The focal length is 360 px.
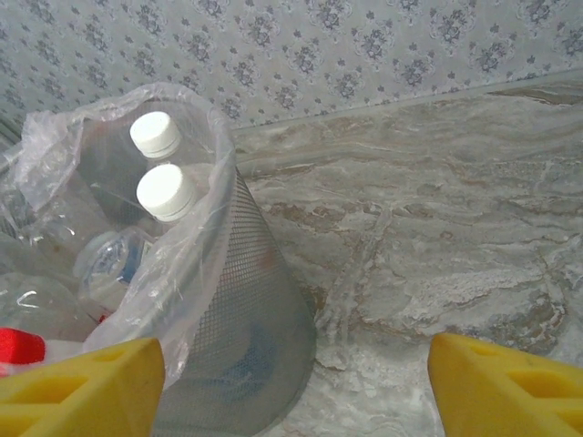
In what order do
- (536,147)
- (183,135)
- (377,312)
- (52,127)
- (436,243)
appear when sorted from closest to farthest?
(183,135) → (52,127) → (377,312) → (436,243) → (536,147)

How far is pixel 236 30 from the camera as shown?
577 millimetres

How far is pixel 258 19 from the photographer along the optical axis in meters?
0.56

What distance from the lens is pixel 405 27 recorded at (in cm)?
54.0

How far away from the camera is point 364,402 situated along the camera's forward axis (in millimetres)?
364

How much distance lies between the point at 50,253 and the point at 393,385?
13.94 inches

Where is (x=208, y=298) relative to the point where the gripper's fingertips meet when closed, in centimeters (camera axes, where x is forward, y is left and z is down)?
(8.7, 4.4, 0.5)

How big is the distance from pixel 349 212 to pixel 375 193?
0.158 feet

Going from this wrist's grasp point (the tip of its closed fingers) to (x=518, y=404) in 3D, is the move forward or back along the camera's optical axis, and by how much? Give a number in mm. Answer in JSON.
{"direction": "back", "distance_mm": 34}

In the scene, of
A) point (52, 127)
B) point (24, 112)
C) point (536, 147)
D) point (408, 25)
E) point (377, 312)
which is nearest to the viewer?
point (52, 127)

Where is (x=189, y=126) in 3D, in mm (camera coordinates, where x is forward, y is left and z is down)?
(260, 76, -68)

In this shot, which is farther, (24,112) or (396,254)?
(24,112)

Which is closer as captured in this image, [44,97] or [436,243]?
[436,243]

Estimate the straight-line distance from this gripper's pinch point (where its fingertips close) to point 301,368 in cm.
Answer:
30.3

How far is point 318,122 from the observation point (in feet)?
2.14

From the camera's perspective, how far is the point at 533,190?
17.35 inches

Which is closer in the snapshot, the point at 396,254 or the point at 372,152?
the point at 396,254

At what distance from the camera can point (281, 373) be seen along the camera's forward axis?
0.33 metres

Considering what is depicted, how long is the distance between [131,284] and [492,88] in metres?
0.61

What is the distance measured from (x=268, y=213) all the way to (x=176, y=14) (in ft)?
1.16

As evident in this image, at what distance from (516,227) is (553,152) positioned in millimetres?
130

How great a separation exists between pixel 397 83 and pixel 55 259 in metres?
0.57

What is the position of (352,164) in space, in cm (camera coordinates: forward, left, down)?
(56.2, -9.5, -8.6)

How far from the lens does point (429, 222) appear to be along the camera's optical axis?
18.14 inches

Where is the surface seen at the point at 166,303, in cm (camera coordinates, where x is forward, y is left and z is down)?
(16.2, 5.8, 3.9)

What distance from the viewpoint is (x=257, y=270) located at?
25.4cm

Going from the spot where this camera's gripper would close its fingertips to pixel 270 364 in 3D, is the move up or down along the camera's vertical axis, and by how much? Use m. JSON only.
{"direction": "down", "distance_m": 0.089}
